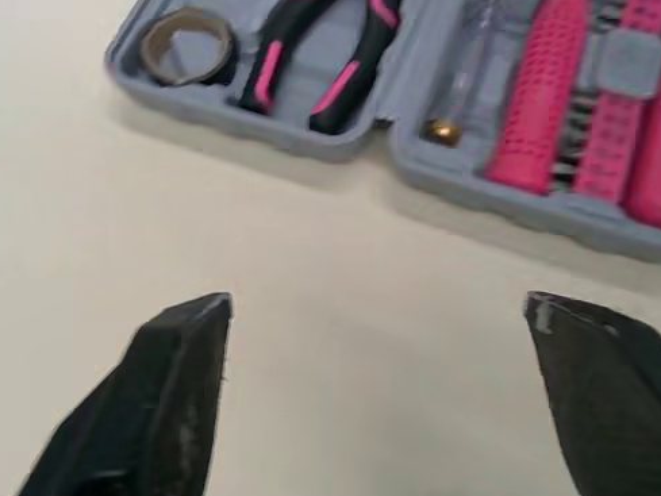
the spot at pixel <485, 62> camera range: 22.4 cm
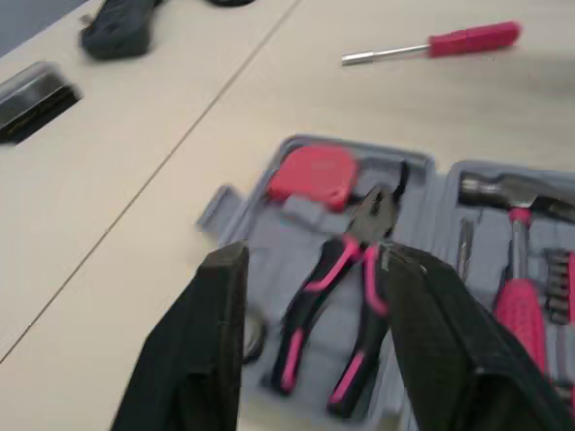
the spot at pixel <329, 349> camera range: 21.1 cm
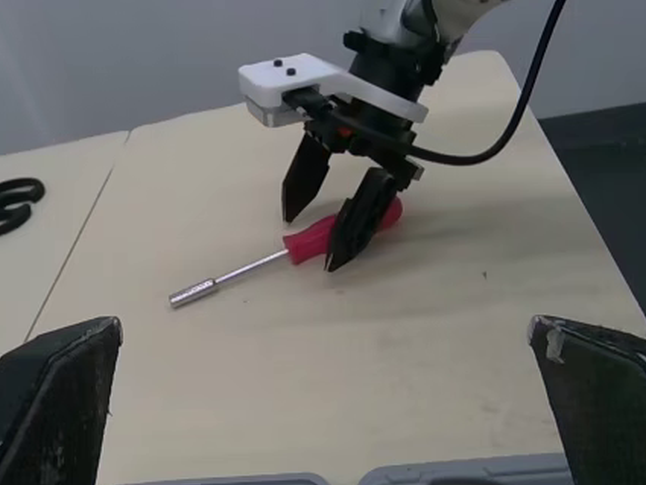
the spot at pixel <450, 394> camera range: 30.9 cm
